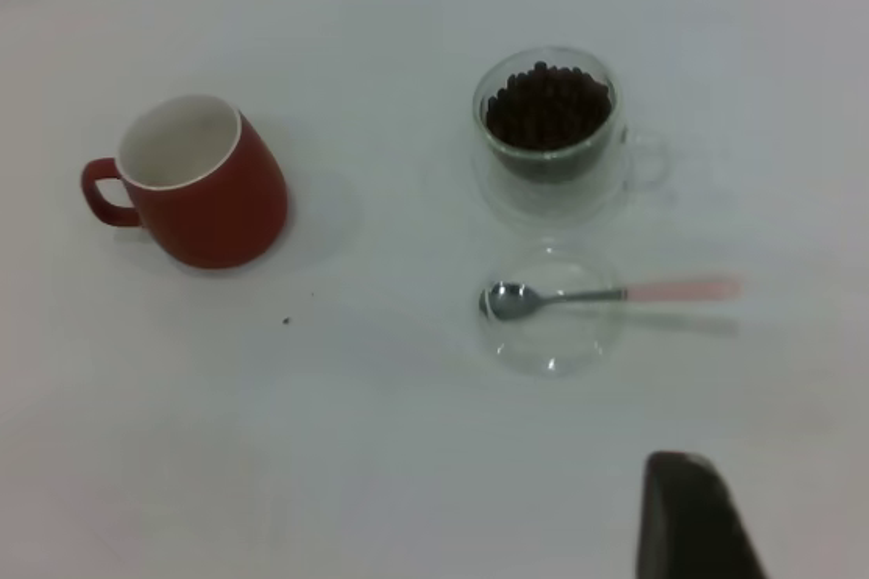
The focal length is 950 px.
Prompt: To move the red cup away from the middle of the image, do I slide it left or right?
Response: Left.

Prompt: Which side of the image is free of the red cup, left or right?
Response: Right.

